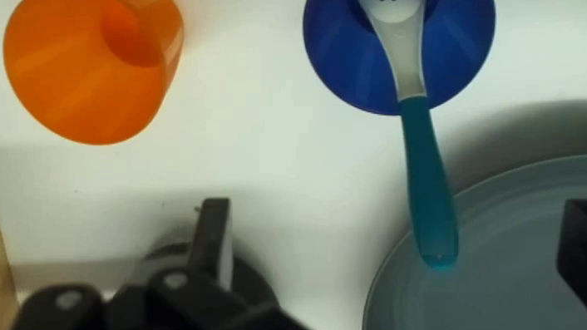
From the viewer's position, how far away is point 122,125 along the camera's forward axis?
11.64 inches

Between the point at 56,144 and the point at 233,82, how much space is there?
0.419ft

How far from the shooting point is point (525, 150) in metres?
0.352

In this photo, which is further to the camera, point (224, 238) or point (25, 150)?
point (25, 150)

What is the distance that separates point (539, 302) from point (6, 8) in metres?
0.374

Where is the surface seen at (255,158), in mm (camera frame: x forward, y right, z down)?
(376, -24, -4)

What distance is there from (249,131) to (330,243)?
0.302 ft

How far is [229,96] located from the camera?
1.180 feet

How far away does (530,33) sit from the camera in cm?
32.2

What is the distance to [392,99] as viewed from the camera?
0.897ft

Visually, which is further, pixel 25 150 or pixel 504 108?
pixel 25 150

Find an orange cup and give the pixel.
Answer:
(81, 77)

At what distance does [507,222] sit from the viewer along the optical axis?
369 millimetres

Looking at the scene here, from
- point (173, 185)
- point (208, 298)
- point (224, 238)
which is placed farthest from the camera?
point (173, 185)

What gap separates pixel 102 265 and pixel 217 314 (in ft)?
1.157

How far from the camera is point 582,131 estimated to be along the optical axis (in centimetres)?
34.3

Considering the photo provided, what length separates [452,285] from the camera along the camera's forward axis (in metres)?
0.397

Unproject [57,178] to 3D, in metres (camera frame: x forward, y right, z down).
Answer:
(0.402, -0.157, 0.009)
